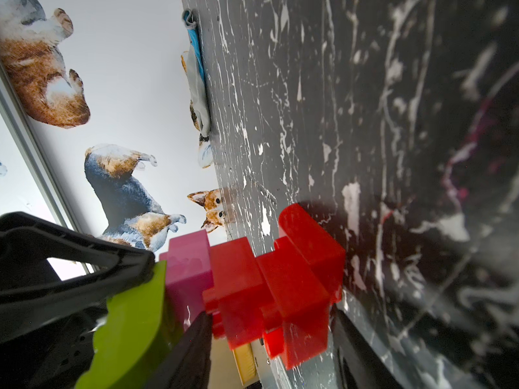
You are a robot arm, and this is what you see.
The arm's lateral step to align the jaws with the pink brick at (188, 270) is 3.9 cm left.
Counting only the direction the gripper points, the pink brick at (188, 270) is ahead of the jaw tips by 1.1 cm.
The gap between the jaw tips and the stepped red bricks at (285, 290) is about 2.0 cm.
